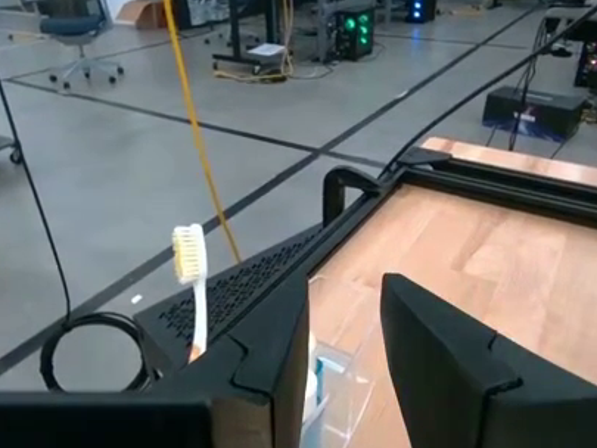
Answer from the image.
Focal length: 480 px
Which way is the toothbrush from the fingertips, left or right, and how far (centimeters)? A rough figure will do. 7 cm left
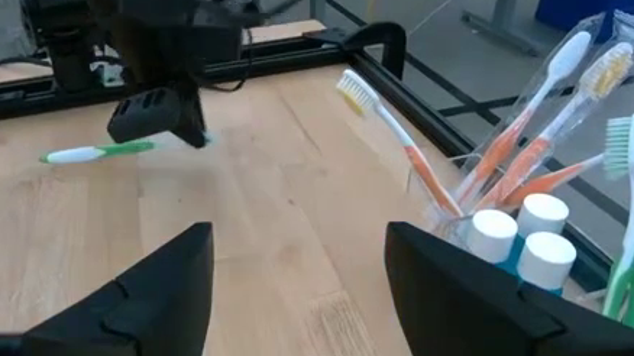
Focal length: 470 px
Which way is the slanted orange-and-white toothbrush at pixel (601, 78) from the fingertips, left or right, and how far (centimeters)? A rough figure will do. 18 cm right
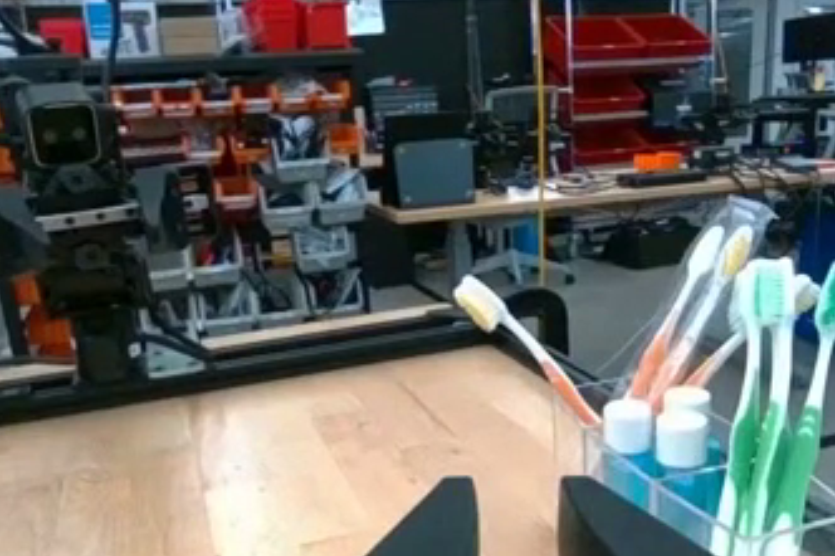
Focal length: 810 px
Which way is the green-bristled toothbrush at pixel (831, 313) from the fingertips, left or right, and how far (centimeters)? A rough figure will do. 17 cm right
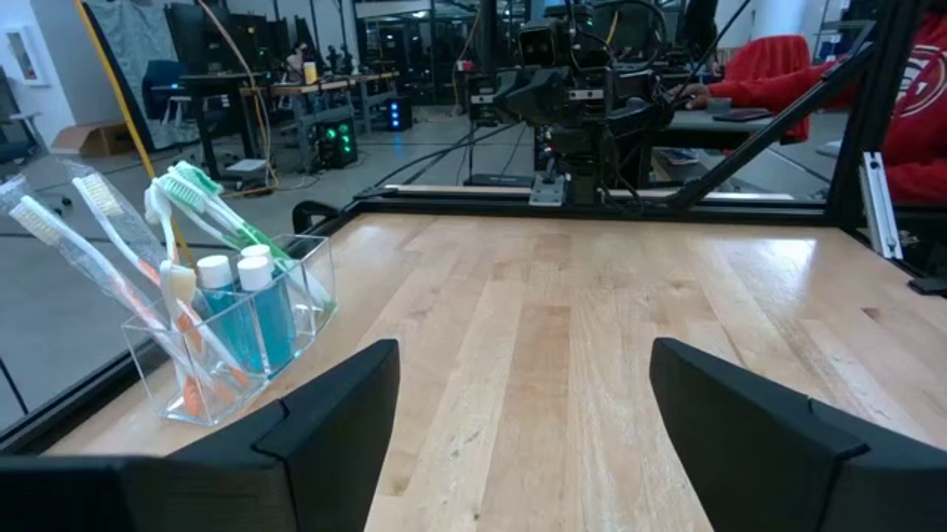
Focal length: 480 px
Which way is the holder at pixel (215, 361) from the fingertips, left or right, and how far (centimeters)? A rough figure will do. 20 cm left
